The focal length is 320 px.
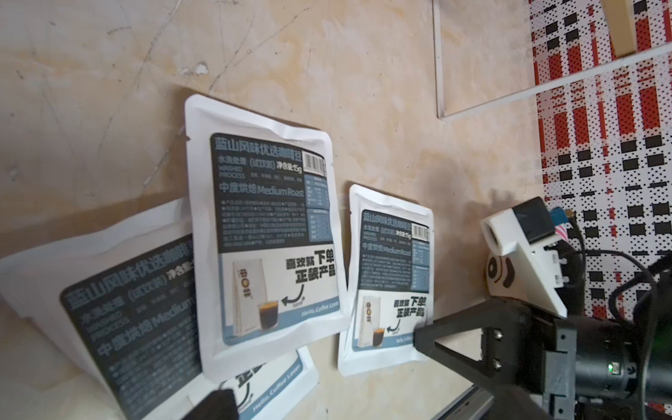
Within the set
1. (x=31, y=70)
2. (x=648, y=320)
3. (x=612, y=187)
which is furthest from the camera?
(x=612, y=187)

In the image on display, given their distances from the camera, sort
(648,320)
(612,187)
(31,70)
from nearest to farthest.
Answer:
(31,70) < (648,320) < (612,187)

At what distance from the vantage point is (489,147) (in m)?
0.423

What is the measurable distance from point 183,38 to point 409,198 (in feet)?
0.656

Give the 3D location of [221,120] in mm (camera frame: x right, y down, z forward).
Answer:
(-57, -42, 170)

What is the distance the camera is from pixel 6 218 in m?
0.126

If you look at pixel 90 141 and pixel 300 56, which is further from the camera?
pixel 300 56

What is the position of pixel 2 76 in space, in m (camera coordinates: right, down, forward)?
(-0.120, -0.045, 0.130)

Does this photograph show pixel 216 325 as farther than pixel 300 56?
No

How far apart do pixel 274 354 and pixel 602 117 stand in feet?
2.330

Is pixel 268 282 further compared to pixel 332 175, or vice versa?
pixel 332 175

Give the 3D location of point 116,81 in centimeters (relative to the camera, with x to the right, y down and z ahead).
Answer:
(-9.5, -5.3, 15.3)

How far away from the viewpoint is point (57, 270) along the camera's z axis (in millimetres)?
131

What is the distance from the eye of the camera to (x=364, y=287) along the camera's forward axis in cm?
22.4

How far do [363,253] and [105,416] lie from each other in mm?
154

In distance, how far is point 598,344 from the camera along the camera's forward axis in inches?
8.22

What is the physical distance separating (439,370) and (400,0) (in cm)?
33.5

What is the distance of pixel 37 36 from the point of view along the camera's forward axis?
5.41 inches

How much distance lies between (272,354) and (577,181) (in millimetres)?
677

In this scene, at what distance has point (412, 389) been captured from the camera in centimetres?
26.6

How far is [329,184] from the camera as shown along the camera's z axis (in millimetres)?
217

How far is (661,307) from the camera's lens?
0.190 meters

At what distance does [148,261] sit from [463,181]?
1.057 ft
